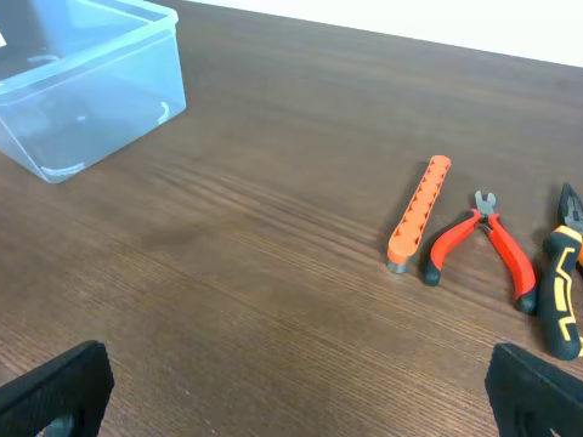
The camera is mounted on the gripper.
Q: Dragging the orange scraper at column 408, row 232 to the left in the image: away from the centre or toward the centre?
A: toward the centre
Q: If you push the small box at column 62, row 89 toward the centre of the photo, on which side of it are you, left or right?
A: left
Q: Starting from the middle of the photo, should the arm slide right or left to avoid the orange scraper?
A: left
